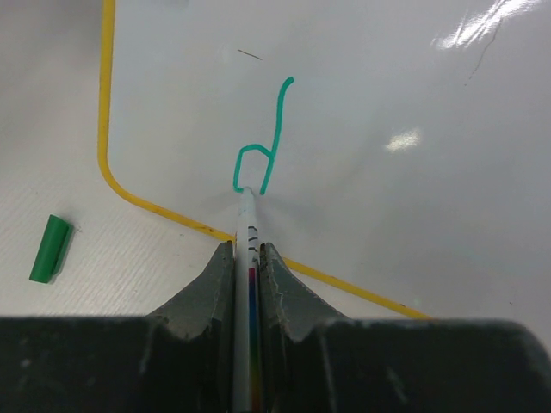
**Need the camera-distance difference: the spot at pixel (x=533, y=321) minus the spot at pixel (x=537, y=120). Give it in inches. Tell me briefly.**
Just about 2.2 inches.

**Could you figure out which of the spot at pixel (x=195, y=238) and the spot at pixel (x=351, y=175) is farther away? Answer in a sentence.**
My answer is the spot at pixel (x=195, y=238).

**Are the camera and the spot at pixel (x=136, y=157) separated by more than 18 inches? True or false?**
False.

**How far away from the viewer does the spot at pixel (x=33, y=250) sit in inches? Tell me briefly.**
9.0 inches, roughly.

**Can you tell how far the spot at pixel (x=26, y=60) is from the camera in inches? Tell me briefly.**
Estimated at 10.4 inches.

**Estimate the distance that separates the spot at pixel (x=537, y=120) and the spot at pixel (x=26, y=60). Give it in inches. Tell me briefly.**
Approximately 12.6 inches.

